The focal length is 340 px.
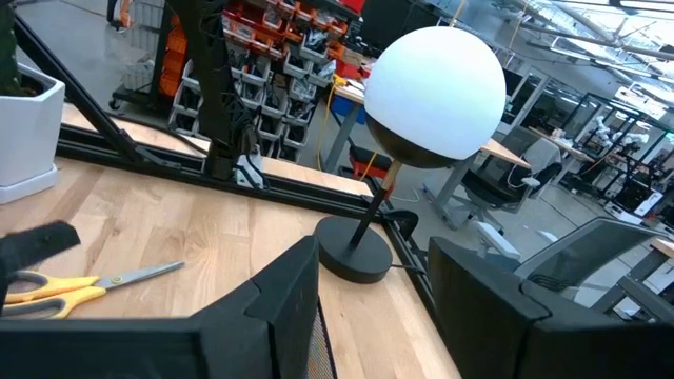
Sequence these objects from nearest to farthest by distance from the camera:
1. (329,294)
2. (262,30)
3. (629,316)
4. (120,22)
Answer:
(329,294), (262,30), (629,316), (120,22)

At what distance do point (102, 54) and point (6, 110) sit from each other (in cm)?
339.7

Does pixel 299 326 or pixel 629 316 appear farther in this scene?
pixel 629 316

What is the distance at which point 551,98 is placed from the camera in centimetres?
501.4

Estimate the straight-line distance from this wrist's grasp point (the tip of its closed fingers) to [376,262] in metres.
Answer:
0.493

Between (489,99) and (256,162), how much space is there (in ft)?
1.520

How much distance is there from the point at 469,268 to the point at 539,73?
6.081 metres

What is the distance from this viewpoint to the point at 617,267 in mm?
3164

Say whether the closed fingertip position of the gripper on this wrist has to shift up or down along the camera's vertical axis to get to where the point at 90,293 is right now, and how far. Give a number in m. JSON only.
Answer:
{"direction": "down", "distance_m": 0.091}

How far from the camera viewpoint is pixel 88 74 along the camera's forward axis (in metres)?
2.598

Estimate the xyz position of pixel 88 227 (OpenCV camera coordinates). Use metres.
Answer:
(-0.326, 0.047, 0.439)

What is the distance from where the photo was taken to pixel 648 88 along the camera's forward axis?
465.5 cm

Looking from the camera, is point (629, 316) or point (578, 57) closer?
point (629, 316)

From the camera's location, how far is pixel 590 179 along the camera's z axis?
4.961 meters

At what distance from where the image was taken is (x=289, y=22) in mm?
1989

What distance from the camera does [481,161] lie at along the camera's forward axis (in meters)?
3.347

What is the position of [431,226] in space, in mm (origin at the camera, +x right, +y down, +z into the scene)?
(780, 296, 2848)

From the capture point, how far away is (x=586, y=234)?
48.59 inches

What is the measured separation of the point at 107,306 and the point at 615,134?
619.5 centimetres

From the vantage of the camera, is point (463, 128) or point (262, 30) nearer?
point (463, 128)

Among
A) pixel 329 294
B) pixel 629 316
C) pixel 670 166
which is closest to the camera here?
pixel 329 294

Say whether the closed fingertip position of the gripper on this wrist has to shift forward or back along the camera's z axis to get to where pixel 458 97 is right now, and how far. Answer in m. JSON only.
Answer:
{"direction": "forward", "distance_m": 0.322}

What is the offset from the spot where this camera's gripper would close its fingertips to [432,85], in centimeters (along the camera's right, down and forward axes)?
(10.9, -15.3, 32.1)

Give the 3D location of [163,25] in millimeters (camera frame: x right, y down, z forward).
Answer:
(-1141, -1084, 2193)

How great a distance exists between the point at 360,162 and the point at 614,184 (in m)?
4.430

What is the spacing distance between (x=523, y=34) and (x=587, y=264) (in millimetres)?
4831

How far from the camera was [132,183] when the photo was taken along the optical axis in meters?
0.544
